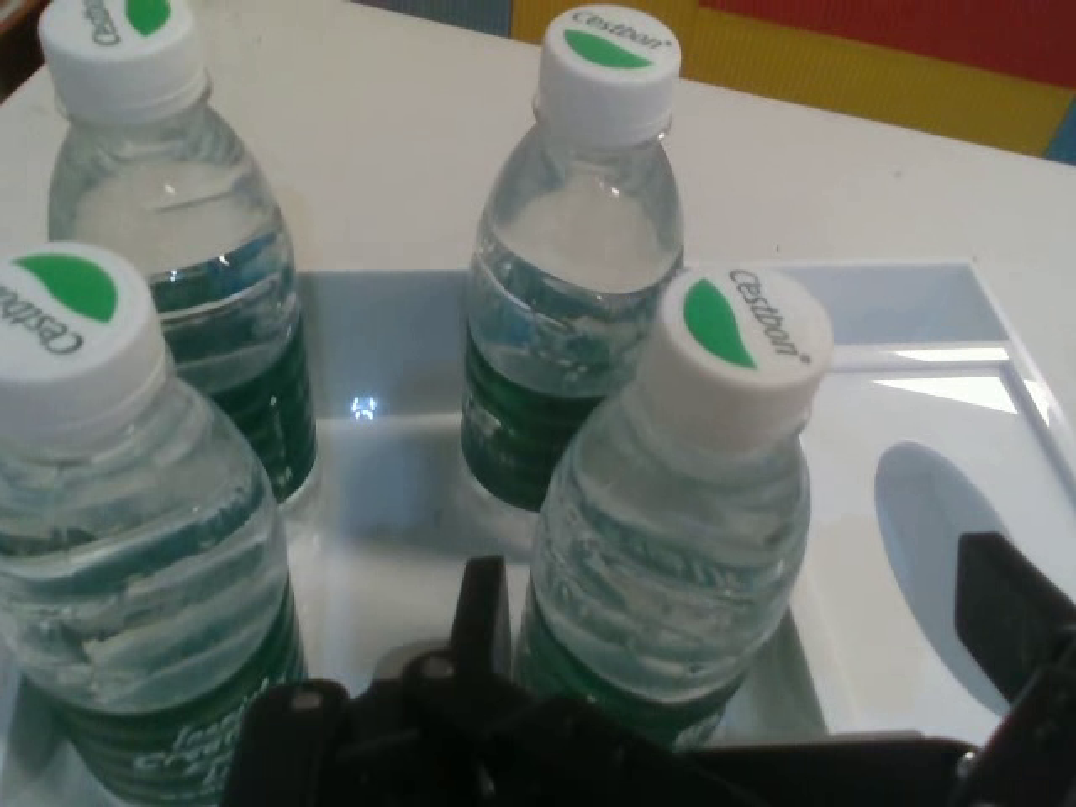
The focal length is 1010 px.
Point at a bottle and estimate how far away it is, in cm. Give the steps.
Location: (669, 542)
Edges: (567, 450), (805, 541)
Size in pixels = sqrt((805 - 567)**2 + (541 - 450)**2) = 255 px
True size ~ 5.3 cm
Distance = focal length * true size / size in pixels = 1010 * 5.3 / 255 = 21.0 cm
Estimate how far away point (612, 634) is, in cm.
22.2
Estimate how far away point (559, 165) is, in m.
0.25
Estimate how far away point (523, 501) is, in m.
0.33
